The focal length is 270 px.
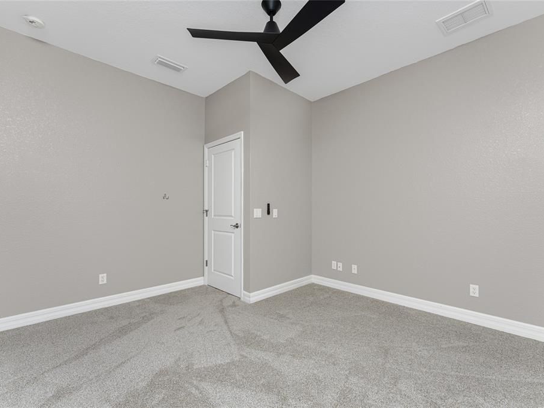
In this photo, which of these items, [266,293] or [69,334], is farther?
[266,293]

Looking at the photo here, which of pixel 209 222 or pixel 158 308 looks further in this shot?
pixel 209 222

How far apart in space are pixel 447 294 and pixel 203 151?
378 cm

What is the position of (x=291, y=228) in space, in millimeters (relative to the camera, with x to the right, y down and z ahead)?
(304, 362, 4002)

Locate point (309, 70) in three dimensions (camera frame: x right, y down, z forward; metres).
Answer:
(0.49, -1.71, 3.39)

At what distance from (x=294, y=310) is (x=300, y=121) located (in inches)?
109

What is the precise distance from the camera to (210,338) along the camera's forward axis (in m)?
2.45

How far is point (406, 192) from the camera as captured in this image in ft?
10.5

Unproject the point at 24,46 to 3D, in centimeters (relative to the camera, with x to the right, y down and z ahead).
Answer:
(-252, -161, 284)

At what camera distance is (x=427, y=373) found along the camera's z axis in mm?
1878

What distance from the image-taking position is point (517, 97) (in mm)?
2448

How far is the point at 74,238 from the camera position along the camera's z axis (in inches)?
122

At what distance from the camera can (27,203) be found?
2.84 meters

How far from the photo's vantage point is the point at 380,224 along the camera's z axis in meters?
3.45

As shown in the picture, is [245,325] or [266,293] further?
[266,293]

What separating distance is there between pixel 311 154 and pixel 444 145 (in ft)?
6.35

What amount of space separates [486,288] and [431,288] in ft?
1.72

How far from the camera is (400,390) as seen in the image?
1713mm

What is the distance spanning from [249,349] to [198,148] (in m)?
3.02

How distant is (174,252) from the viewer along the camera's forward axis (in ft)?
12.9

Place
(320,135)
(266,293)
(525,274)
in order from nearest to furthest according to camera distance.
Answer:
1. (525,274)
2. (266,293)
3. (320,135)

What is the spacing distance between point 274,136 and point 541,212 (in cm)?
298

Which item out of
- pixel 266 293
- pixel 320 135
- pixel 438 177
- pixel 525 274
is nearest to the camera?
pixel 525 274
